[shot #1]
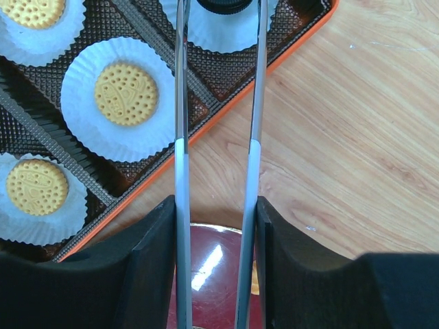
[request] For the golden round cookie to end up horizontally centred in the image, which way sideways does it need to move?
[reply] right
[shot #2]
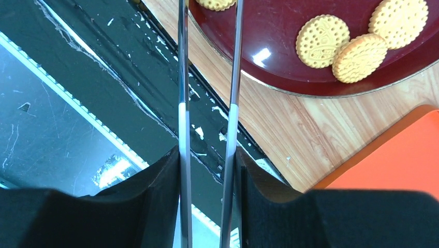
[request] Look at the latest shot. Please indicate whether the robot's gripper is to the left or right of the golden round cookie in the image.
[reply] left
